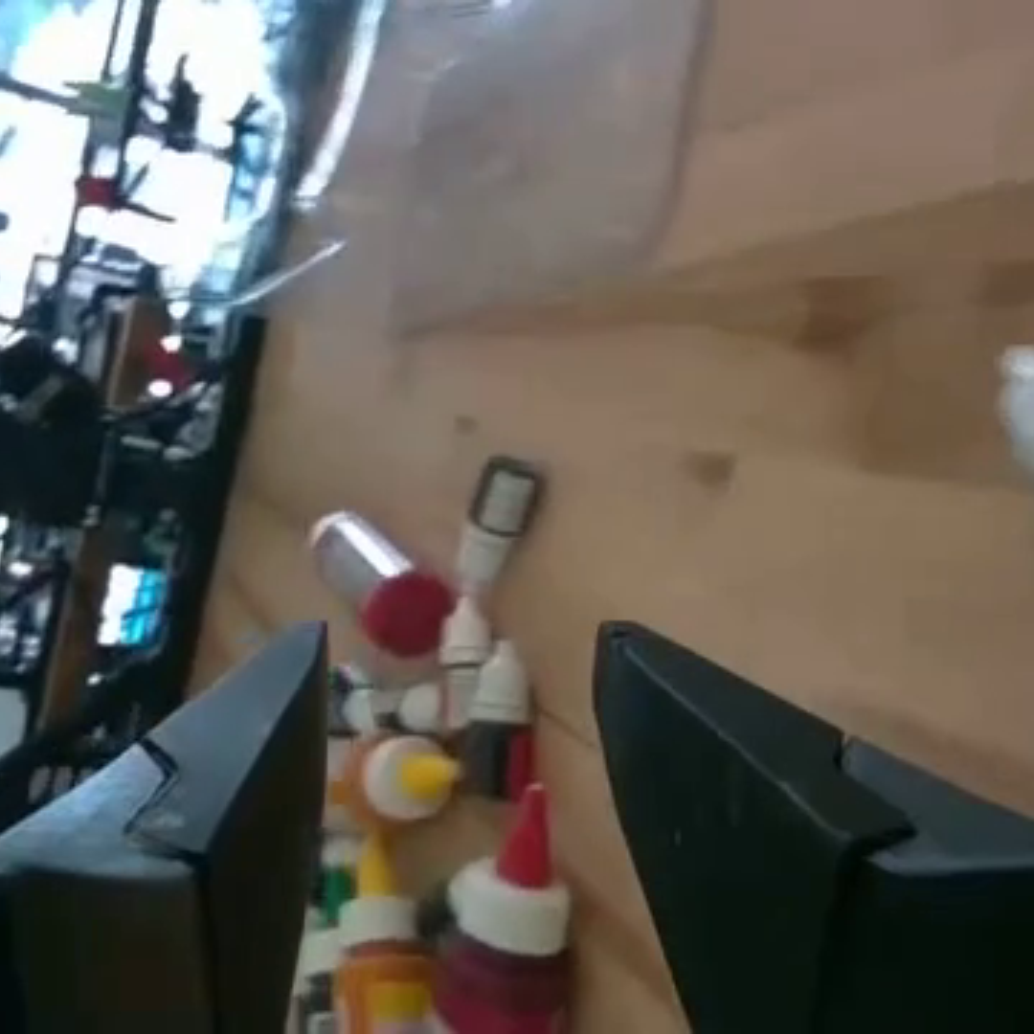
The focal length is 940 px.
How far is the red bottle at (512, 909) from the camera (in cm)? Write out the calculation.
True span ≈ 3.0 cm
Edges: (455, 909), (570, 909)
Span in the image = 570 - 455 = 115 px
Depth = focal length * true span / span in the image = 940 * 3.0 / 115 = 24.5 cm
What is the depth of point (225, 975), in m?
0.064
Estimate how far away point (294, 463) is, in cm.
57.9
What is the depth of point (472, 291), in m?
0.391
